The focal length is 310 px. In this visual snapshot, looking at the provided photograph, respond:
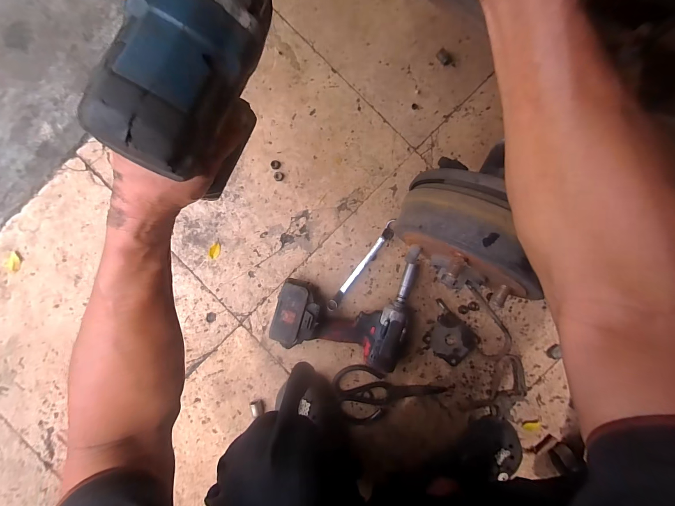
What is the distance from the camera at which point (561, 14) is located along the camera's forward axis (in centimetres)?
16.6

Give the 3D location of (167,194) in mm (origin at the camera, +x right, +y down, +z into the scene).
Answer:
(-115, -39, 207)

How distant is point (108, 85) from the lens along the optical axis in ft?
0.419

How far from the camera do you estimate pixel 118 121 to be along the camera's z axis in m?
0.129

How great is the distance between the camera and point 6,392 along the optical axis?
637 mm

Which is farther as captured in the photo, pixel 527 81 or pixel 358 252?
pixel 358 252

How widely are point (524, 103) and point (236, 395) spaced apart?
0.661 m

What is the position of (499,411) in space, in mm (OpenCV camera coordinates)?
(313, 306, 594)

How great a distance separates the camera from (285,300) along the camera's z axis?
54.9 cm

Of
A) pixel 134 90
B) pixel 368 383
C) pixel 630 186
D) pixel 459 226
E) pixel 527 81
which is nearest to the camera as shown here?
pixel 134 90

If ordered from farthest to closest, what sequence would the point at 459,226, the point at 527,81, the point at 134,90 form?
1. the point at 459,226
2. the point at 527,81
3. the point at 134,90

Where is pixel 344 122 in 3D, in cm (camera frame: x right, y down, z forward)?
(1.4, -26.4, 62.1)

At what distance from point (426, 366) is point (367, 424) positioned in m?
0.166

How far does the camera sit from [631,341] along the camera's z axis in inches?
6.31

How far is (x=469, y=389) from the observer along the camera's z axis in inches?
23.95

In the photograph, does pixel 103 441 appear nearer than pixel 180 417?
Yes

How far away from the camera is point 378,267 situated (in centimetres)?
62.0

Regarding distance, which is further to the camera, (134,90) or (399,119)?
(399,119)

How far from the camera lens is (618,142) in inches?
6.34

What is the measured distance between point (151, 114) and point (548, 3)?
0.698 ft

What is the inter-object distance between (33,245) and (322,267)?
617 mm

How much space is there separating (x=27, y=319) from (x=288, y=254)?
22.64 inches

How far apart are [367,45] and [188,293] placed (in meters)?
0.617
